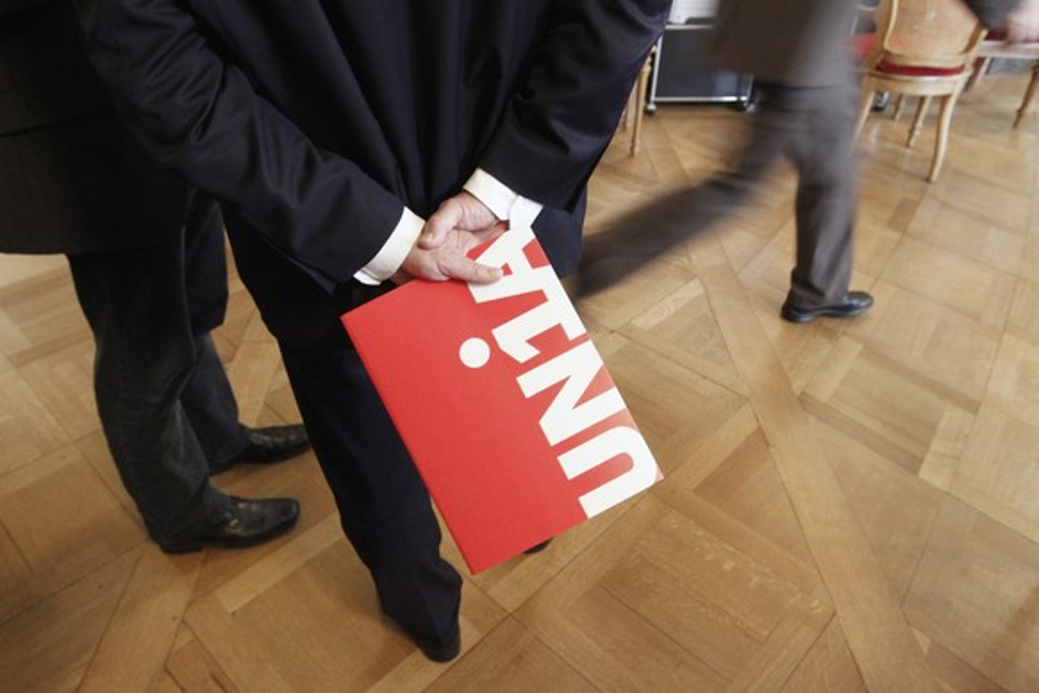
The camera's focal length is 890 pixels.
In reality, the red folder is 22.4 centimeters wide.
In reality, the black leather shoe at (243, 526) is 9.0 centimeters wide.
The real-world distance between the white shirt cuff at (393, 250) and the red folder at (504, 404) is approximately 19.9 centimeters.
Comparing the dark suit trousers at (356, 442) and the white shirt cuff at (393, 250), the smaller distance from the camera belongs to the white shirt cuff.
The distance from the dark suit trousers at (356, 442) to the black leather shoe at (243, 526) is 53.9 centimeters.
